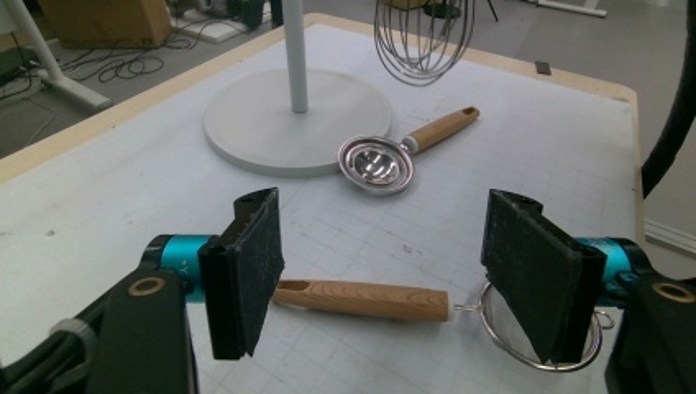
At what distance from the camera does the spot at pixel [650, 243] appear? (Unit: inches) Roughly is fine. Roughly 44 inches.
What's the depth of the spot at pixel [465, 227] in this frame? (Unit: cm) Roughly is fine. Roughly 30 centimeters.
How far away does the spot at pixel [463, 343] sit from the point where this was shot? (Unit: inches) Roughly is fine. Roughly 9 inches.
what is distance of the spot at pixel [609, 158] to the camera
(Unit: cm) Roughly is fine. Roughly 38 centimeters.
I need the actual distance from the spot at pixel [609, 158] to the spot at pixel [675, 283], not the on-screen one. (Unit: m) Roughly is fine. Roughly 0.39 meters.
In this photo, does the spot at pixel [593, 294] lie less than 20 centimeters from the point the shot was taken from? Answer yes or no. Yes.
